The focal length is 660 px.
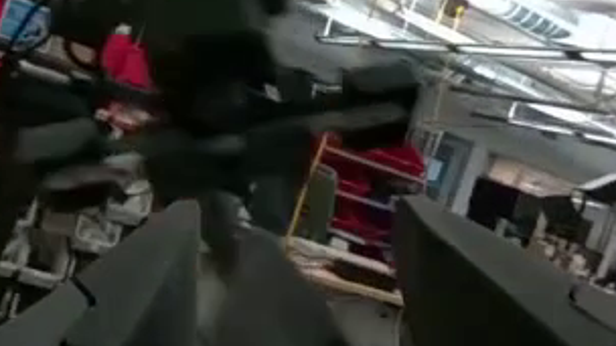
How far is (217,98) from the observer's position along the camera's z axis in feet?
0.982

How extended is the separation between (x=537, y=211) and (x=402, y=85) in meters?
6.091

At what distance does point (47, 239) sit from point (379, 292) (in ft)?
4.354

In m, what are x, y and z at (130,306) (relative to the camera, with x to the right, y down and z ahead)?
(-0.018, 0.014, 0.067)

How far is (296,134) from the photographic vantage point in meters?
0.302

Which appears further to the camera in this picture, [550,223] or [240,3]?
[550,223]

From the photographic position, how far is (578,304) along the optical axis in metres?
0.072

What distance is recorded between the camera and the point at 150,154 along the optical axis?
0.963 feet

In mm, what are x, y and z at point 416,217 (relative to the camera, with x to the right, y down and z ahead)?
(16, 6, 100)

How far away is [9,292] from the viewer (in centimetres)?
222.2

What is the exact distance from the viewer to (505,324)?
0.076m

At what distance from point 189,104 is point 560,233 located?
20.485ft

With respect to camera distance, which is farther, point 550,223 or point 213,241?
point 550,223

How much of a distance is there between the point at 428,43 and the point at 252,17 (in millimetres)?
5754

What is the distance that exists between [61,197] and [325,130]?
130mm

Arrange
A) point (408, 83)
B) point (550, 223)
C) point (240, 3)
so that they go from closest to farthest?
point (240, 3) → point (408, 83) → point (550, 223)

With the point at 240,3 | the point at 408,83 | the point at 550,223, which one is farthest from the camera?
the point at 550,223

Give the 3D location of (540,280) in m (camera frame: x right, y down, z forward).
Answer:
(0.026, 0.012, 0.078)

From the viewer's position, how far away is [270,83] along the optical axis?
1.014ft

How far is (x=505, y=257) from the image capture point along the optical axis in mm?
85

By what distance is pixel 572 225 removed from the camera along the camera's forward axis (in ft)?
20.053
